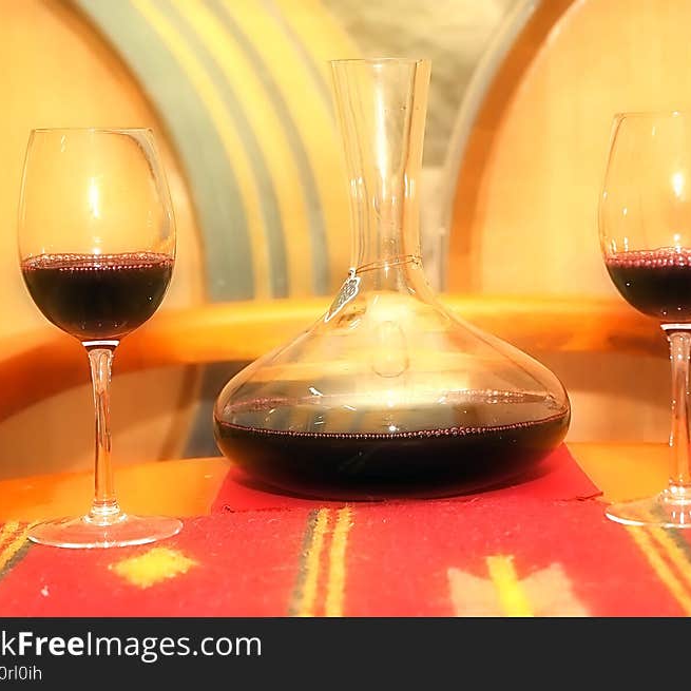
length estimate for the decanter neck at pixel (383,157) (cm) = 12.1
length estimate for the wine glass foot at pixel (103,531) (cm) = 7.8
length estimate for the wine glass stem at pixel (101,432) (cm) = 9.6
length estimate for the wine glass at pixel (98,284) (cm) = 21.5
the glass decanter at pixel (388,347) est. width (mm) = 178
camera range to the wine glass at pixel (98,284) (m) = 0.993
